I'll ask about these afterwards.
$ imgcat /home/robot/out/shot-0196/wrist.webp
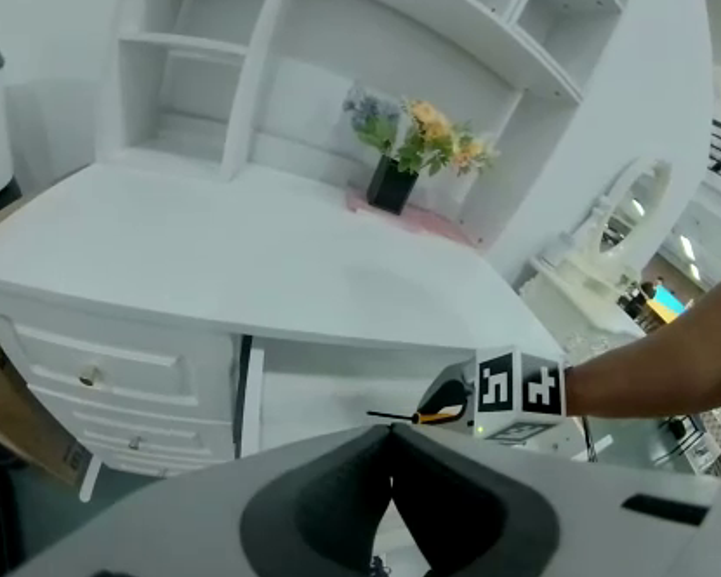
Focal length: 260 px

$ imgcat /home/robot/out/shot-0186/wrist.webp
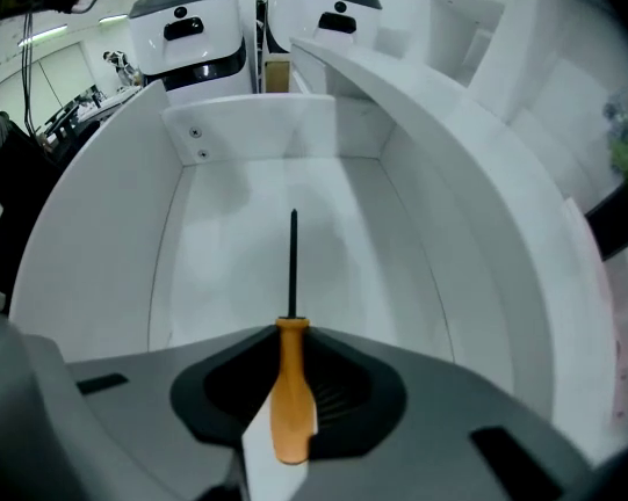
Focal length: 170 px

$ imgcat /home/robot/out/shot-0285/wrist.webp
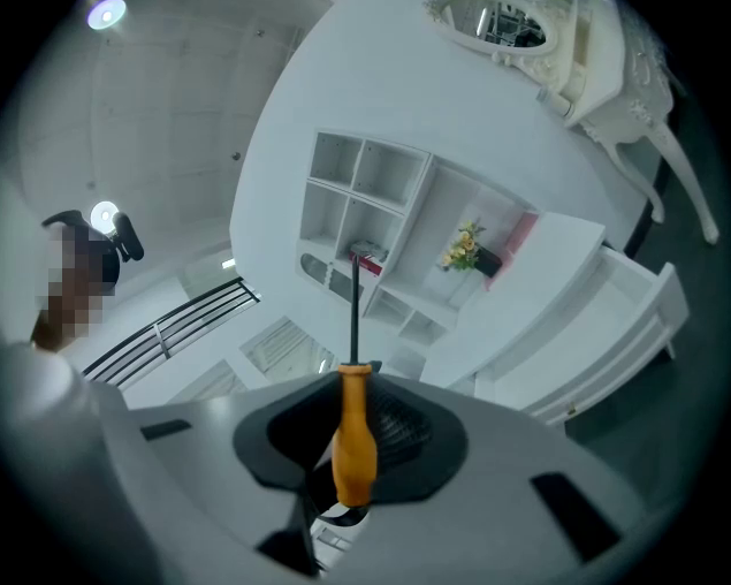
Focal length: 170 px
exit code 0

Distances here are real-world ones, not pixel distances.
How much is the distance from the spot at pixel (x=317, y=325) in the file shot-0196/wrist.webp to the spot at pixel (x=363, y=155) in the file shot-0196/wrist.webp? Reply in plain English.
It's about 61.6 cm.
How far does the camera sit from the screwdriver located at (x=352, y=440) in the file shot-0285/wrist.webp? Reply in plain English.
The camera is 9.8 cm from the screwdriver located at (x=352, y=440) in the file shot-0285/wrist.webp.
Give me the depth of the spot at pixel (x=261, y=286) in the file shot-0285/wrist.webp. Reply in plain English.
It's about 228.2 cm away.
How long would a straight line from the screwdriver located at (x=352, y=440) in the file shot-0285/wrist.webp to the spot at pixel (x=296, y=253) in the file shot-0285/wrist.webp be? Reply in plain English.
128.9 cm or so.
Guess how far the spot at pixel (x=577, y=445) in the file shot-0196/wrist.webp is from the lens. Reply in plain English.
It's roughly 34.8 cm from the lens.
